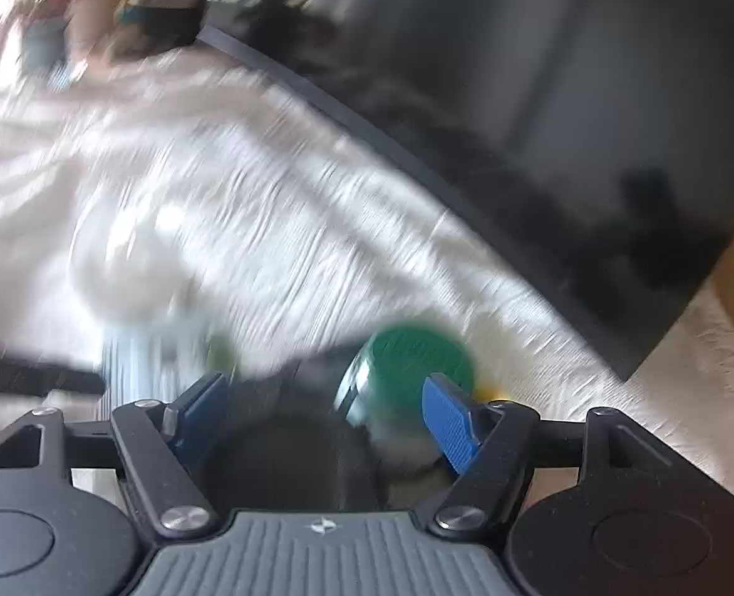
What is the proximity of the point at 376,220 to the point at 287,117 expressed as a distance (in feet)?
0.631

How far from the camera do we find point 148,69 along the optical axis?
629mm

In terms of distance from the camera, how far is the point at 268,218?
1.195ft

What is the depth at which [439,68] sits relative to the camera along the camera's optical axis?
0.338 metres

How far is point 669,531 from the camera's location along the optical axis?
0.050 metres

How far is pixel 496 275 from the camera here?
1.225 ft

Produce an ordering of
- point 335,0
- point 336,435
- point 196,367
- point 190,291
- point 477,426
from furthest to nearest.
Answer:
1. point 335,0
2. point 190,291
3. point 196,367
4. point 336,435
5. point 477,426

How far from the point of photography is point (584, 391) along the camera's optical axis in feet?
1.045

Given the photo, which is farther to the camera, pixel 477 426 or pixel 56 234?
pixel 56 234

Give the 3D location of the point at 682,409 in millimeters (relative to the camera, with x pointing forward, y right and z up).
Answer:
(289, 241, -86)

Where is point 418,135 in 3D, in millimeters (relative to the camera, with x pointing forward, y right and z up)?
(374, 45, 135)

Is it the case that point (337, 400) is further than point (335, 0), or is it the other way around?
point (335, 0)

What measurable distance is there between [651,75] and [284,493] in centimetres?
31.6

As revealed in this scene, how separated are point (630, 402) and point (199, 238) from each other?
35.9 cm

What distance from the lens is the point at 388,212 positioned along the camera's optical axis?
39.7 centimetres

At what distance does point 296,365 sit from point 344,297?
0.217ft

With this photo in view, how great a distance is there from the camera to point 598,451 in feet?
0.249
